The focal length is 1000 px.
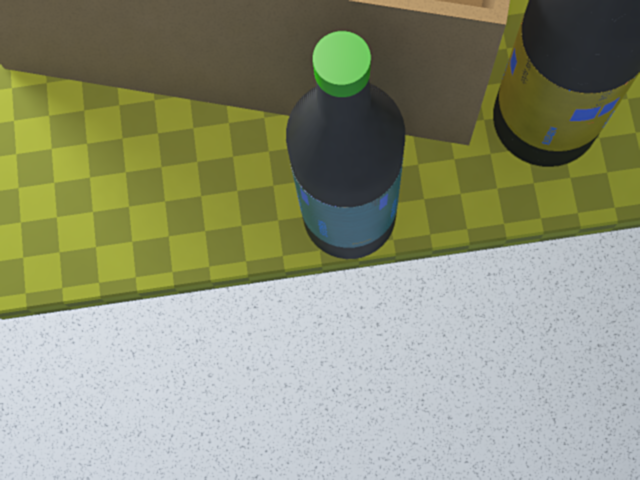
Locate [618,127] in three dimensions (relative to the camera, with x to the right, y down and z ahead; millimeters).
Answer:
(245, -92, 823)

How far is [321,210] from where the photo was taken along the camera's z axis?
0.682 m

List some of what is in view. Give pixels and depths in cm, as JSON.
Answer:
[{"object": "bottle", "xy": [346, 152], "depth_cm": 59.6}]

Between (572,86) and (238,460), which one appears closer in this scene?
(572,86)

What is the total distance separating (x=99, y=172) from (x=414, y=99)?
0.271 m

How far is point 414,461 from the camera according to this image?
167.5 centimetres

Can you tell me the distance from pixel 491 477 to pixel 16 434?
80.7cm

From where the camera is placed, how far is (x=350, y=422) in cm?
169.5

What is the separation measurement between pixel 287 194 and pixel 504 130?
0.182 m

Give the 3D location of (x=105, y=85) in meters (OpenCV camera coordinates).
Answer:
(-0.182, -0.131, 0.850)

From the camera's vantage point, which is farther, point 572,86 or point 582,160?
point 582,160

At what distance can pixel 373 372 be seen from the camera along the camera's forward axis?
1.714 meters

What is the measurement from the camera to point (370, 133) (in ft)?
1.942

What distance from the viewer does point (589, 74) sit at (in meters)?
0.638

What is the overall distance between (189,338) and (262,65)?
1.058 m

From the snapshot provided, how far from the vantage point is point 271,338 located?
5.695ft

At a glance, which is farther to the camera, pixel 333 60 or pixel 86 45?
pixel 86 45

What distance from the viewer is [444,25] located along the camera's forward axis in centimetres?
62.8
